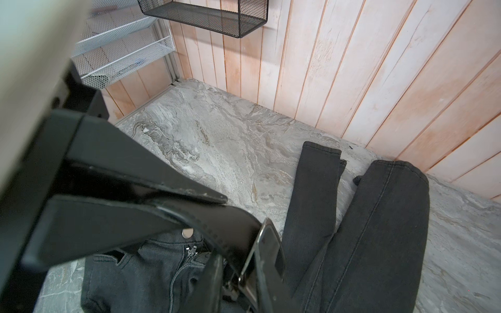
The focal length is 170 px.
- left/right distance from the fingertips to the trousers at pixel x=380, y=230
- right by 26.9 centimeters
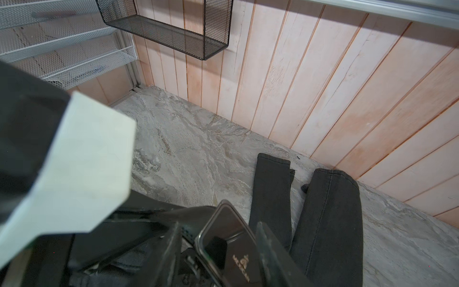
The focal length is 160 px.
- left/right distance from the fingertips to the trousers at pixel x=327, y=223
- right by 24.5 centimeters
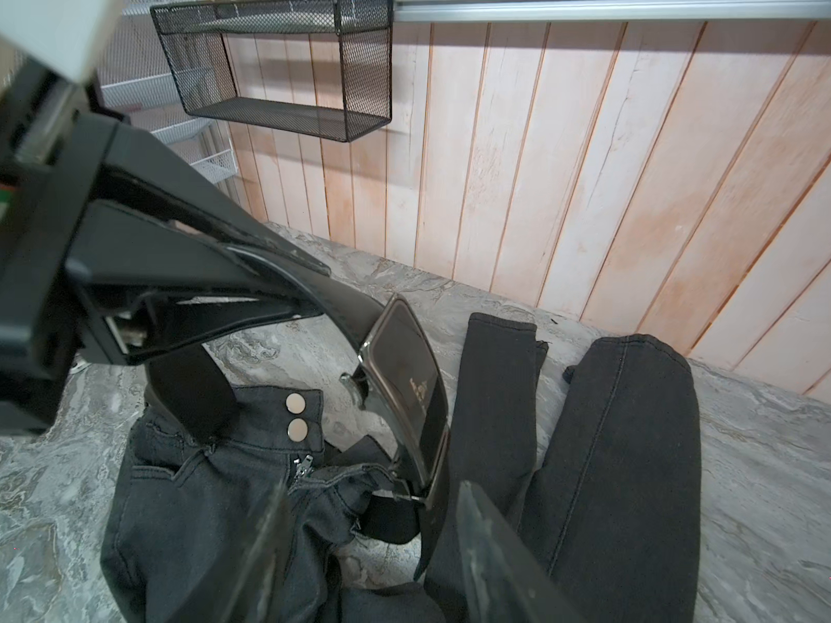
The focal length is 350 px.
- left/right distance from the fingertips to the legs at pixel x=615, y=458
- right by 24.9 centimeters
